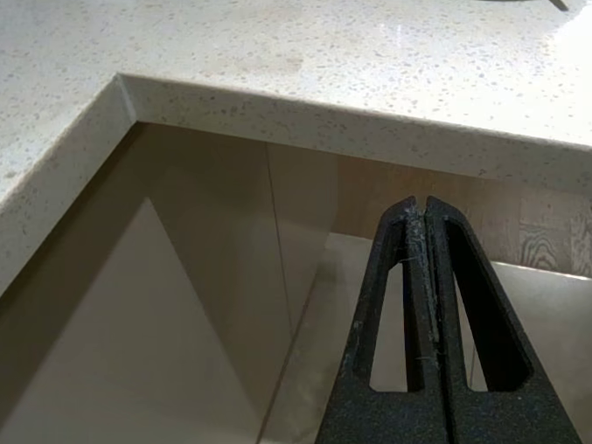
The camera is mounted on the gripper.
1. Is the point at (525, 148) less than 20 cm away from where the picture was taken?
a) Yes
b) No
b
2. Is the point at (513, 43) less than 80 cm away from where the picture was taken?
a) Yes
b) No
a
3. Is the point at (117, 239) less than 20 cm away from where the picture was taken?
a) No
b) Yes
a
4. Is the point at (93, 162) less than 50 cm away from where the picture was taken?
a) Yes
b) No
a
5. Is the point at (219, 149) less than 100 cm away from where the picture was taken?
a) Yes
b) No
a
6. Is the point at (513, 63) less than 70 cm away from where the picture was taken?
a) No
b) Yes
b
